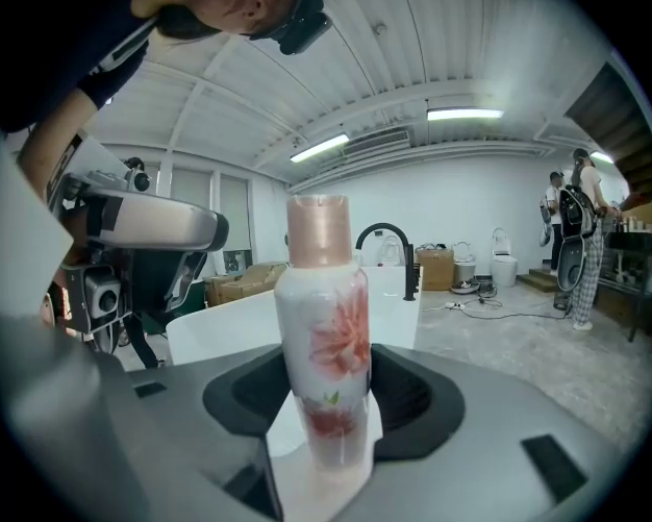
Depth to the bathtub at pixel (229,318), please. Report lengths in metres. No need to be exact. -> 0.5 metres
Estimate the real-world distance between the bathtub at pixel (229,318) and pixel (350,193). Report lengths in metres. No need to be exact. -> 3.8 metres
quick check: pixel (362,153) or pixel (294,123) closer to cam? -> pixel (294,123)
